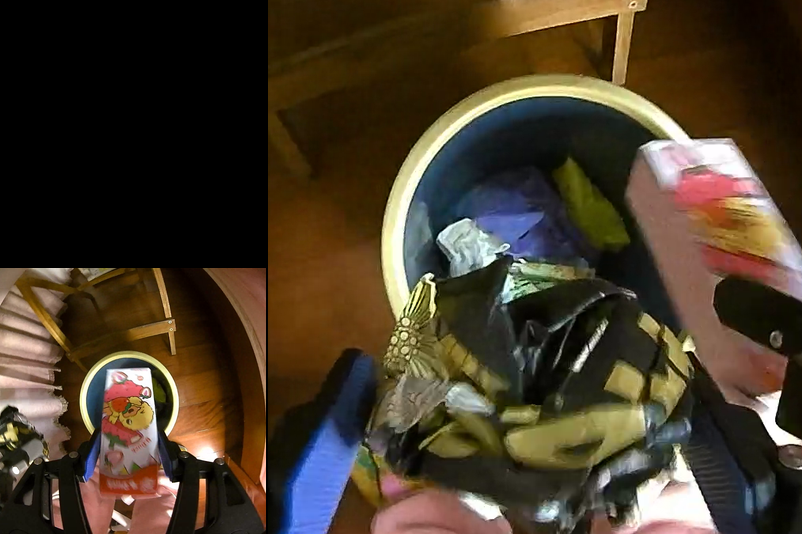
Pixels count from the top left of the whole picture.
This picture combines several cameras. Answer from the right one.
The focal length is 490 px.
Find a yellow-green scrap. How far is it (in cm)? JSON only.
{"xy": [593, 203], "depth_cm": 44.6}
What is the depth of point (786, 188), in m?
0.558
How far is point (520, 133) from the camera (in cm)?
37.9
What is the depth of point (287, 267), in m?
0.498
